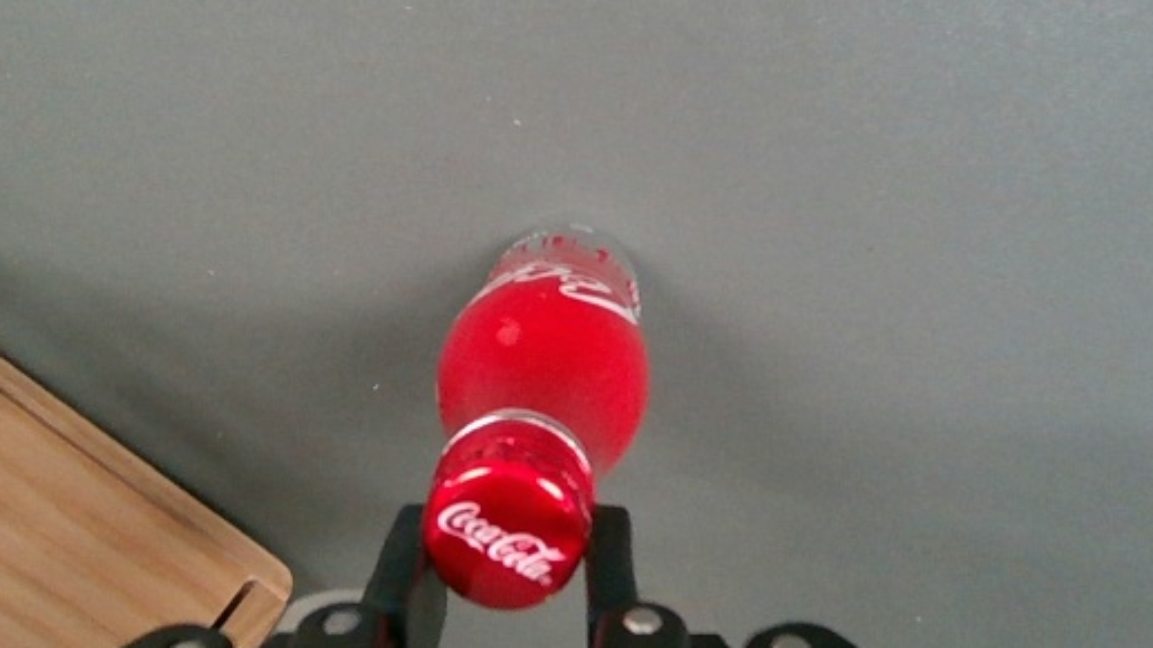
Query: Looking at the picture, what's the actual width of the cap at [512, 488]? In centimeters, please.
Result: 2.6 centimeters
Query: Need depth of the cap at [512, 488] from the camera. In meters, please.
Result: 0.140 meters
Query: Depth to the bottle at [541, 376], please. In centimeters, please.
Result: 18.6 centimeters
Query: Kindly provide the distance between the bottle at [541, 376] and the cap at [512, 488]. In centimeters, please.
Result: 4.8 centimeters
